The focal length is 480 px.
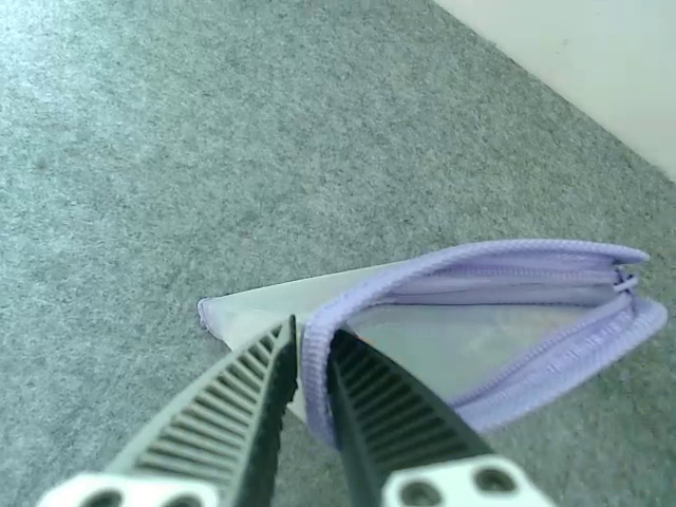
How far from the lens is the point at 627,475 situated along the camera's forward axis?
0.361 metres

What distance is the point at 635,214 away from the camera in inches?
17.42

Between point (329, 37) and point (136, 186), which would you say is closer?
point (136, 186)

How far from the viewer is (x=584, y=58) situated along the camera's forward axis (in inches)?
17.23

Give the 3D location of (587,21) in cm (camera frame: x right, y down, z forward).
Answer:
(21.6, -19.9, 41.1)

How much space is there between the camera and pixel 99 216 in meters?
0.291

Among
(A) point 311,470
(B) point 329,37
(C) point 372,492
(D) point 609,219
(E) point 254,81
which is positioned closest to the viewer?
(C) point 372,492

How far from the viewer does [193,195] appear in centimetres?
31.3

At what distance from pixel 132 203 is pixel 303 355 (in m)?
0.219

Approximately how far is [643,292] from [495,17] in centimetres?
28.0

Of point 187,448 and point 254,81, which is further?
point 254,81

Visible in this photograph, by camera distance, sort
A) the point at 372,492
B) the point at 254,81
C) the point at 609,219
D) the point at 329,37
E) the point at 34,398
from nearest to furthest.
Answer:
the point at 372,492, the point at 34,398, the point at 254,81, the point at 329,37, the point at 609,219

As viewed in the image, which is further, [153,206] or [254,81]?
[254,81]

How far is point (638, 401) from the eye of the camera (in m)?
0.383

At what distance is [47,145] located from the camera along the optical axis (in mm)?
292

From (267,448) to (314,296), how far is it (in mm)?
222

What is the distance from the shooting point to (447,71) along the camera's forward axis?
1.367ft

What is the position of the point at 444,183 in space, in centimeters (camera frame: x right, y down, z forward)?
(8.6, -5.6, 38.2)

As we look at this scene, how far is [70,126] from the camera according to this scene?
11.81 inches

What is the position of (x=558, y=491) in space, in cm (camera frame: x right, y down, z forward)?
(15.7, 16.9, 33.9)

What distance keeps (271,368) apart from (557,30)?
0.442 metres

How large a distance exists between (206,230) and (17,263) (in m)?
0.105

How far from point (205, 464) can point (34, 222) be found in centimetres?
25.4
